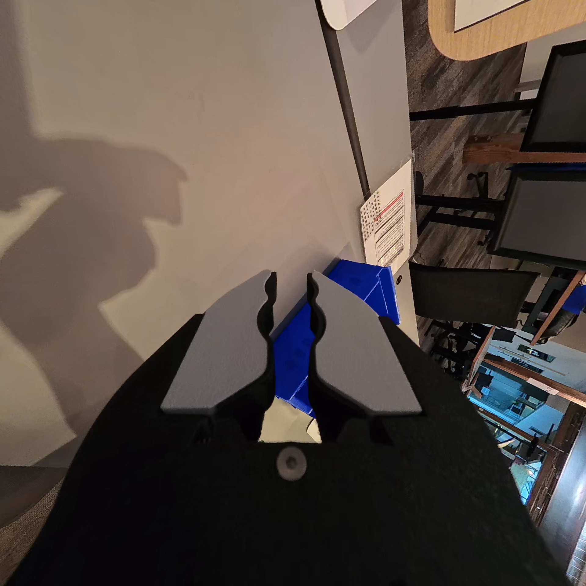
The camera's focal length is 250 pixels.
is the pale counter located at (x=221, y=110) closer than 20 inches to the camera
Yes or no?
Yes

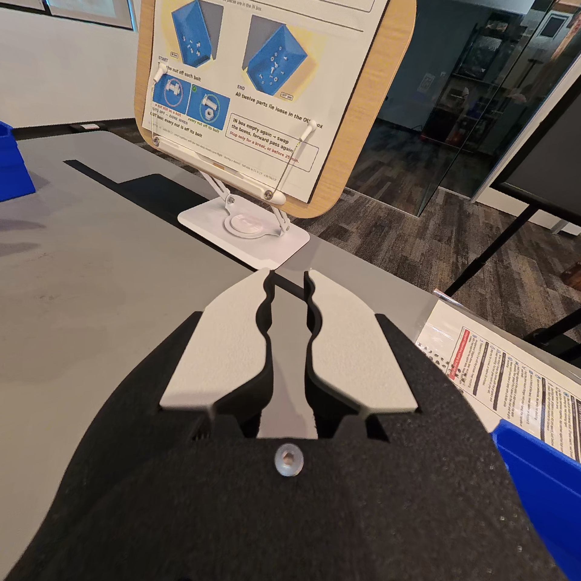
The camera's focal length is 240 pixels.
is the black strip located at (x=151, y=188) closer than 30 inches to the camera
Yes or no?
Yes

